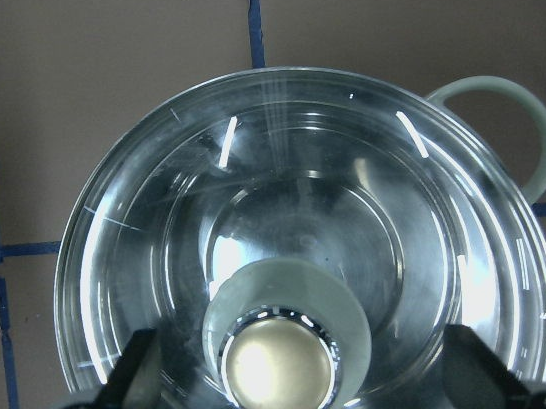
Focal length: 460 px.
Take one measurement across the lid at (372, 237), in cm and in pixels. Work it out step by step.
Physical span ≈ 23.1 cm
Endpoints: (63, 239), (542, 237)
Apparent span = √((542 - 63)² + (239 - 237)²) = 479 px
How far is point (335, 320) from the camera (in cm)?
17.8
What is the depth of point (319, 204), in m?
0.31
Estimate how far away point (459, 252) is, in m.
0.27
